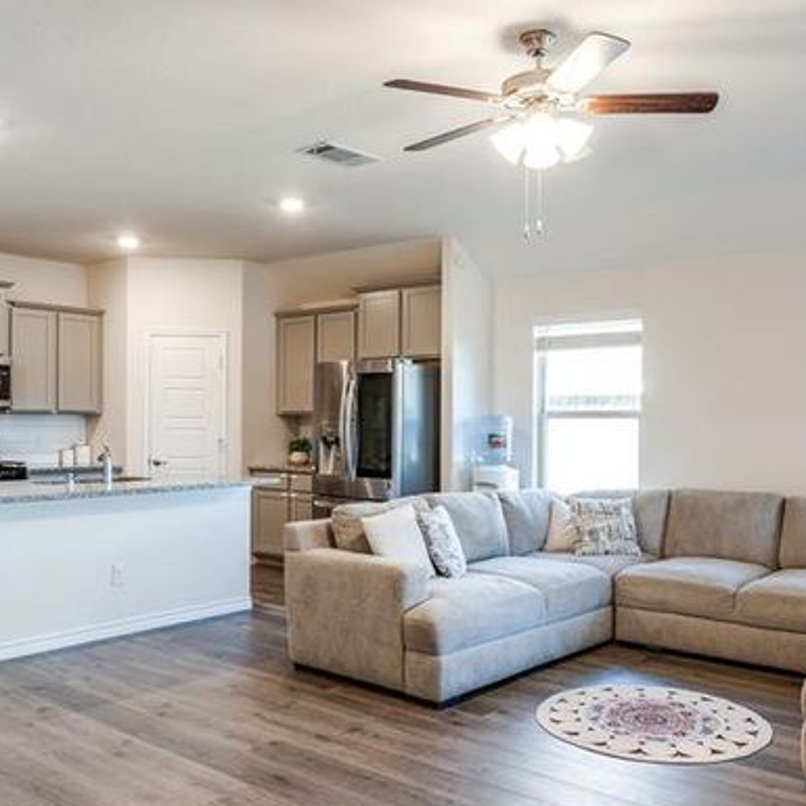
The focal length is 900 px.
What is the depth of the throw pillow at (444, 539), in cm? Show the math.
Opposite edges: (426, 501), (452, 578)
Actual size ≈ 43.2 cm
Size in the image = sqrt((452 - 426)^2 + (578 - 501)^2) = 81 px
Depth = focal length * actual size / size in the image = 900 * 43.2 / 81 = 480.0 cm
